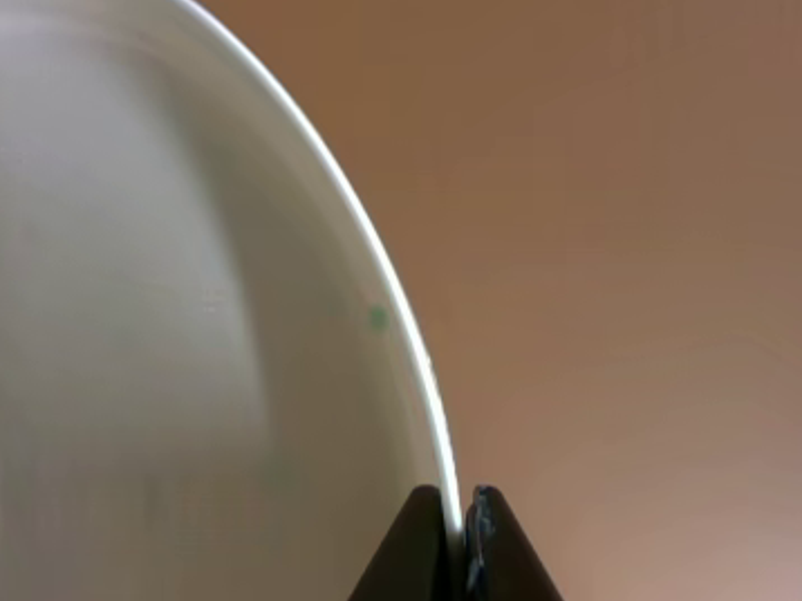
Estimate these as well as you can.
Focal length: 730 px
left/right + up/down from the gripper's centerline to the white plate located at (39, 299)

7.3 centimetres left / 1.0 centimetres up.

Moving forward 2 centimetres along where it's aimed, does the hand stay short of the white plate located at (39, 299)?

Yep.

